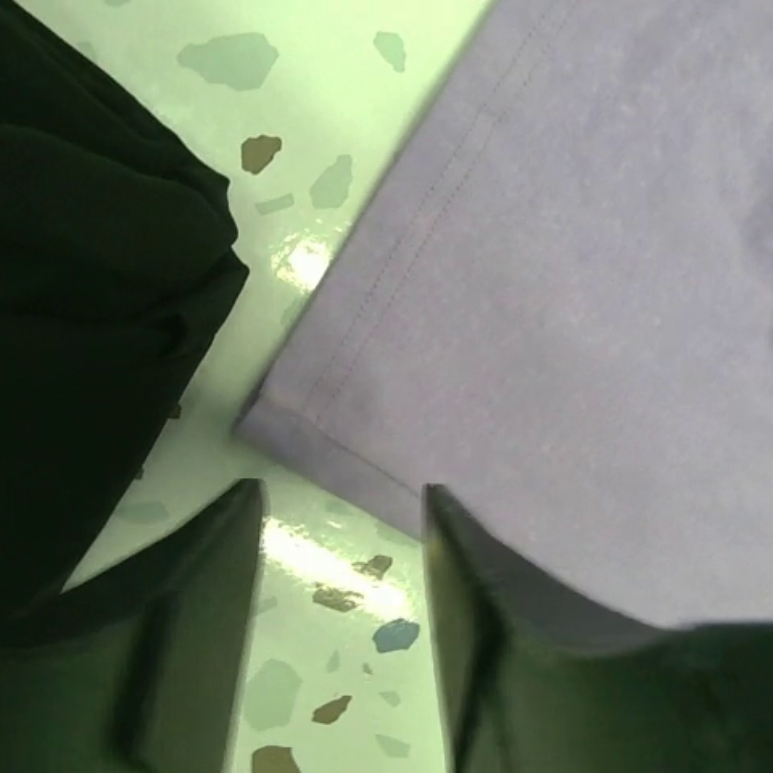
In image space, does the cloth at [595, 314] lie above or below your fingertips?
above
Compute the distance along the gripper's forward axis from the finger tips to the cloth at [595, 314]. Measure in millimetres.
75 mm
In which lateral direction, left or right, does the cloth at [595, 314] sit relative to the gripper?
right
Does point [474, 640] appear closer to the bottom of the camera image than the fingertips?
yes
